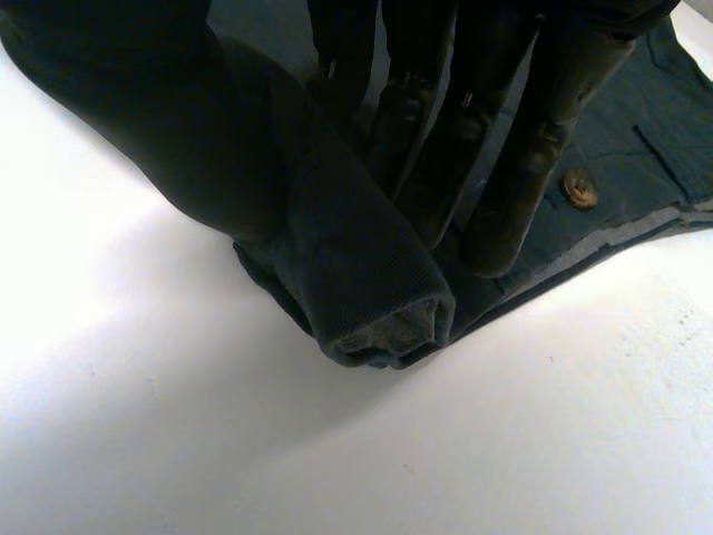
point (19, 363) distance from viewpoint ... 4.3 inches
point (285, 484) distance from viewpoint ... 4.4 inches
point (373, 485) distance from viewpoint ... 4.6 inches
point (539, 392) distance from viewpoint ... 5.8 inches
